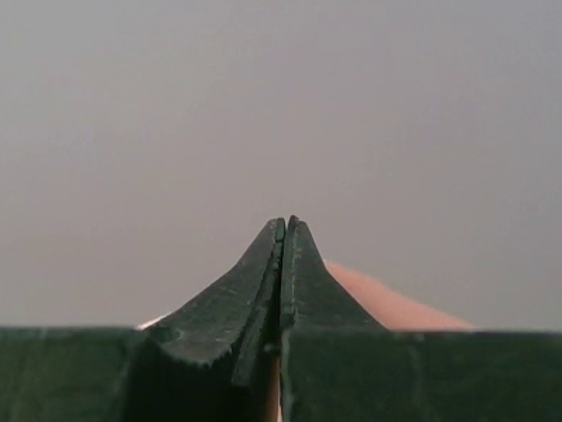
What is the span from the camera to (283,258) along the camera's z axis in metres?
0.12

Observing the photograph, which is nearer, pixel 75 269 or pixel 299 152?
pixel 299 152

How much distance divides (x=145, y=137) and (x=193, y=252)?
0.14m

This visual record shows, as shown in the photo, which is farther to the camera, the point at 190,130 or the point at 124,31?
the point at 190,130

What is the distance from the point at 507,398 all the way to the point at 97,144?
51.8 cm

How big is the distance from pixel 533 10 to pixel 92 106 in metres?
0.38

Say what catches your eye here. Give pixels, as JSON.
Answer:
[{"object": "pink t-shirt", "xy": [387, 303]}]

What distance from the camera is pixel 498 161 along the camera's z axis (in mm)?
517

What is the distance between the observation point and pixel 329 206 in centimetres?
55.3

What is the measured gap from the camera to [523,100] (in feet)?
1.56

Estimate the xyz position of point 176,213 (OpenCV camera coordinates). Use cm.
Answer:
(-10.5, 0.1, 56.2)

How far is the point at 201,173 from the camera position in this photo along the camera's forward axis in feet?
1.74

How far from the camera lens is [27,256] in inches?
23.68

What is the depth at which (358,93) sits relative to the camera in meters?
0.47

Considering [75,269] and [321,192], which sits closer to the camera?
[321,192]

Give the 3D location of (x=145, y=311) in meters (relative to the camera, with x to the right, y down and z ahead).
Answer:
(-0.155, 0.114, 0.654)

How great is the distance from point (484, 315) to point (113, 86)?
0.49 m

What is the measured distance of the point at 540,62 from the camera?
454 mm
